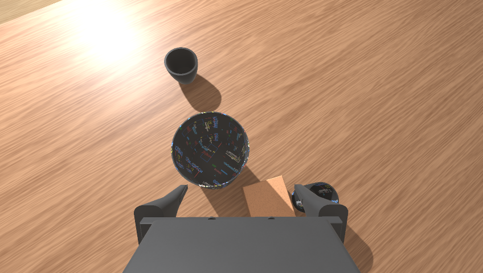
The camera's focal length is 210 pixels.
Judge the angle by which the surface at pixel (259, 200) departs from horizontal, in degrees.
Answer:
0°
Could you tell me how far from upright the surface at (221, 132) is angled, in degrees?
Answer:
1°
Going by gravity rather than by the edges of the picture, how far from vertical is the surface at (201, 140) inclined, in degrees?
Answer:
2°
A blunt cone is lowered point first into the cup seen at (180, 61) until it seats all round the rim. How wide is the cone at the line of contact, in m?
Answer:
0.044 m
